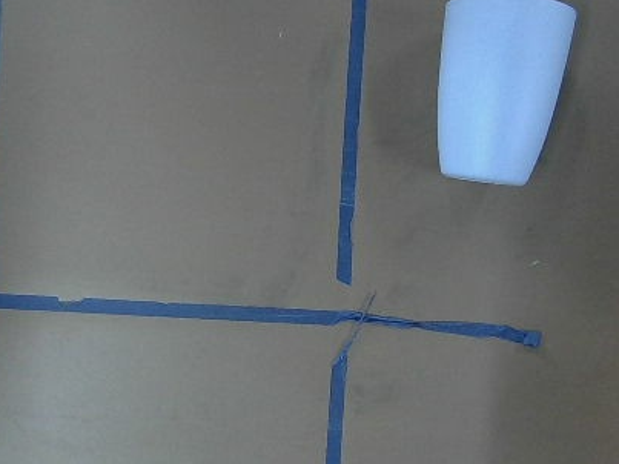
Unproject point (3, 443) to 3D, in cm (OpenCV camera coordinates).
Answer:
(-20.5, 14.2, 46.9)

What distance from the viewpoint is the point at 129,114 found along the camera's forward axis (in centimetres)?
47.7

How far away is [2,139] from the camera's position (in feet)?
1.54

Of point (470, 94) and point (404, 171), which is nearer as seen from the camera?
point (470, 94)

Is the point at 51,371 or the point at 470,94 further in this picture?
the point at 51,371

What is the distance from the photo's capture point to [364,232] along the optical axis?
1.595 feet

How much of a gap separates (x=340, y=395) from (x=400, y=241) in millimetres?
112

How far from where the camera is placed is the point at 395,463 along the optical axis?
1.591ft

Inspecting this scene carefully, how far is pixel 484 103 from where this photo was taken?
0.43 meters

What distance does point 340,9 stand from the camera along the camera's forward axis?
0.49 m

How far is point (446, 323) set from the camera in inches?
19.24

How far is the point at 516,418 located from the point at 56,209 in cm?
34.2

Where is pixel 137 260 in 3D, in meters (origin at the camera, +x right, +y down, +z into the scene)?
(-0.116, 0.019, 0.476)

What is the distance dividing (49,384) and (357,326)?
0.21 meters

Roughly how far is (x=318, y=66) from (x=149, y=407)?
0.26 meters

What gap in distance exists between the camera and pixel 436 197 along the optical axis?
490 mm

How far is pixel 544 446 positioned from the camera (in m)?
0.49

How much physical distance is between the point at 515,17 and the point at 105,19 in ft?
0.86

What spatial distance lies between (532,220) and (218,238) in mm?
214

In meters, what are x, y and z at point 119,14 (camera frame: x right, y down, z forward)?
(-0.128, -0.146, 0.477)
